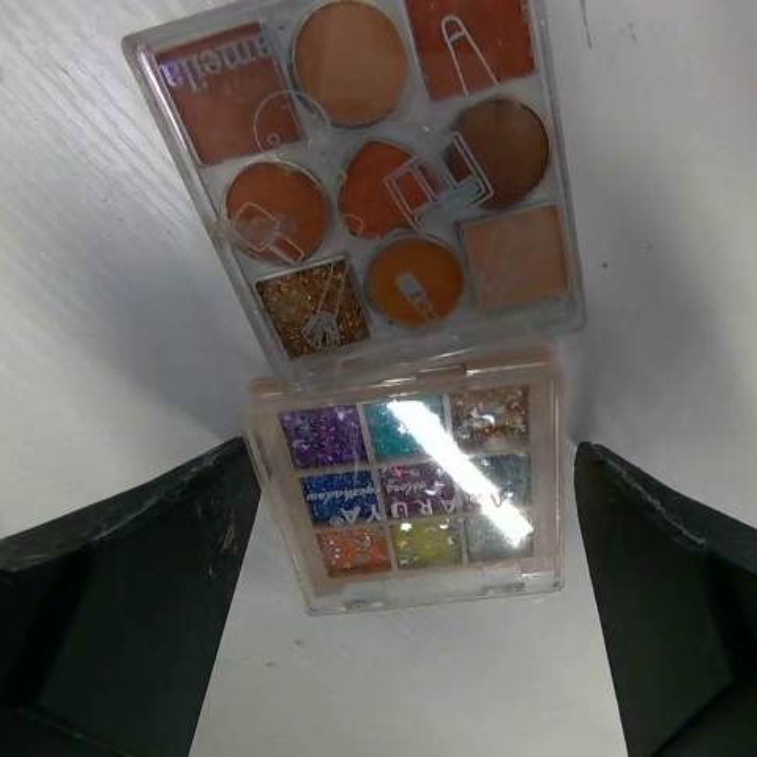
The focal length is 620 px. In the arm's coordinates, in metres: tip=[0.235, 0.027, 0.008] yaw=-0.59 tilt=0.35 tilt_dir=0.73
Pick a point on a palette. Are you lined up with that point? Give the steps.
Palette: pixel (366, 145)
Going straight down, the gripper lands at: (413, 453)
Gap right in the image ≈ -0.007 m
Gap up in the image ≈ 0.071 m
Image right, in the arm's axes = (cos(yaw), sin(yaw)) = (cos(-0.59), sin(-0.59)) = (0.831, -0.556)
Image up, in the arm's axes = (-sin(yaw), cos(yaw)) = (0.556, 0.831)
Move = gap right × image right + gap up × image up = -0.007 × (0.831, -0.556) + 0.071 × (0.556, 0.831) = (0.034, 0.063) m
New position = tip + move = (0.235, 0.027) + (0.034, 0.063) = (0.269, 0.090) m
Distance to move = √(0.034² + 0.063²) = 0.072 m
Lined up (within 0.02 m)? 0.072 ≥ 0.02, so no
